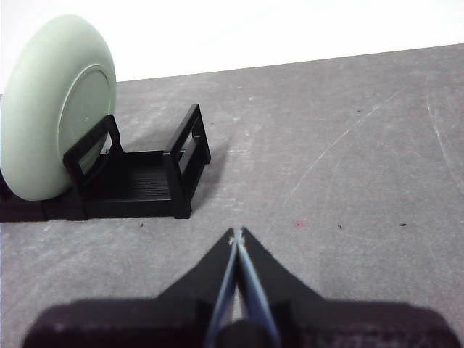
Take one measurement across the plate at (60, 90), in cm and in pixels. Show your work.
True size ≈ 17.3 cm
Edge pixels: (8, 185), (96, 30)
Size in the image = √((96 − 8)² + (185 − 30)²) = 178 px
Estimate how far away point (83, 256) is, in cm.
31.5
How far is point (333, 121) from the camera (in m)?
0.472
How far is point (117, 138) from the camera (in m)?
0.426
